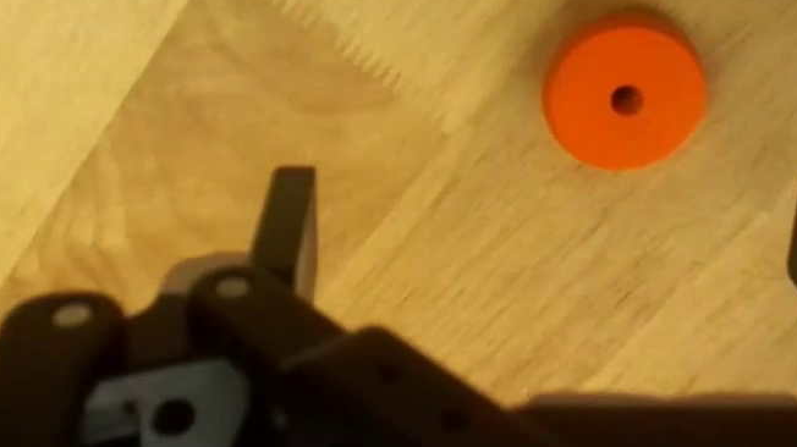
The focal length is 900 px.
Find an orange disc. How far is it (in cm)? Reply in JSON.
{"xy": [624, 99], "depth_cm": 21.4}
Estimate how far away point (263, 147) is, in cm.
24.3
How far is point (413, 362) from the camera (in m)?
0.093
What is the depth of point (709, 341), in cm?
24.9
